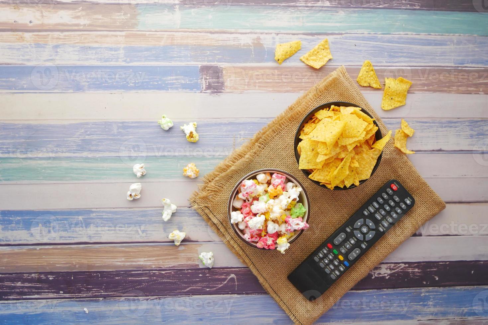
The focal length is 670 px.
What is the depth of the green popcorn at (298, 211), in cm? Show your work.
Opposite edges: (290, 210), (306, 210)
Real size ≈ 2.3 cm
Apparent size = 306 - 290 = 16 px
Depth = focal length × real size / apparent size = 670 × 2.3 / 16 = 96.3 cm
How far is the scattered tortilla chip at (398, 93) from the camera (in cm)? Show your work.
Opposite edges: (390, 77), (390, 110)
Real size ≈ 5.0 cm
Apparent size = 110 - 77 = 33 px
Depth = focal length × real size / apparent size = 670 × 5.0 / 33 = 101.5 cm
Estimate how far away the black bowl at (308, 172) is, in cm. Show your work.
Opposite edges: (294, 153), (382, 153)
Real size ≈ 12.7 cm
Apparent size = 382 - 294 = 88 px
Depth = focal length × real size / apparent size = 670 × 12.7 / 88 = 96.7 cm
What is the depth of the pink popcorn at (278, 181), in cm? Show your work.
Opposite edges: (270, 180), (285, 185)
Real size ≈ 2.2 cm
Apparent size = √((285 - 270)² + (185 - 180)²) = 16 px
Depth = focal length × real size / apparent size = 670 × 2.2 / 16 = 92.1 cm
